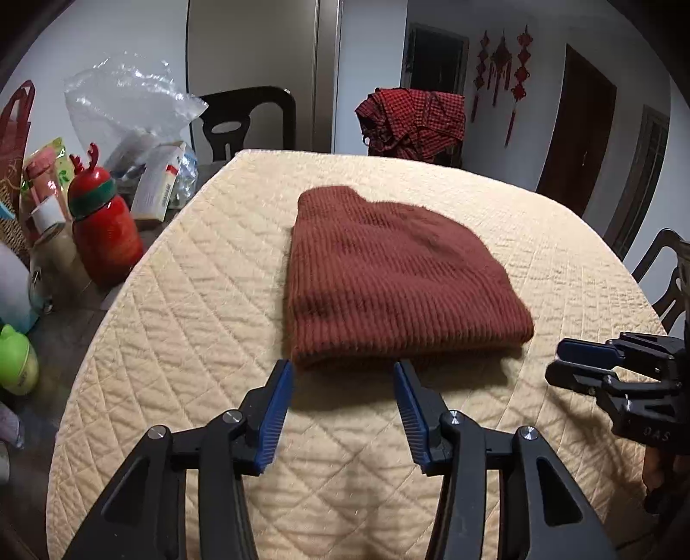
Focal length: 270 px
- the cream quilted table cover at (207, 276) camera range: 8.8 in
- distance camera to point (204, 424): 5.1 in
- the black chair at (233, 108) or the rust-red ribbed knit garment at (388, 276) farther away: The black chair
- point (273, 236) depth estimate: 10.8 in
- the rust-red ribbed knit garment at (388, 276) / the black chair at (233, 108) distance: 28.3 in
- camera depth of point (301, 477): 4.5 in
